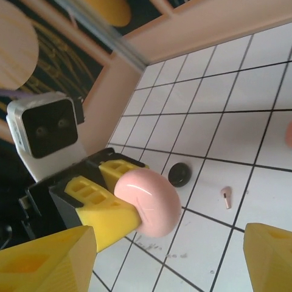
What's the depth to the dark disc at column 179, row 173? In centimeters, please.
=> Depth: 45.1cm.
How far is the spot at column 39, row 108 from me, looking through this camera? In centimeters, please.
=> 18.0cm or so.
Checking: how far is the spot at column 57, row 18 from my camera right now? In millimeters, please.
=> Around 728mm.
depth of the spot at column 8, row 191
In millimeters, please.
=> I'd estimate 243mm.
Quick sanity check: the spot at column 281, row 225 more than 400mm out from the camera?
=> no
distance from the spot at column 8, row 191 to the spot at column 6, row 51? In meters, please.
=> About 0.569m, straight-line.
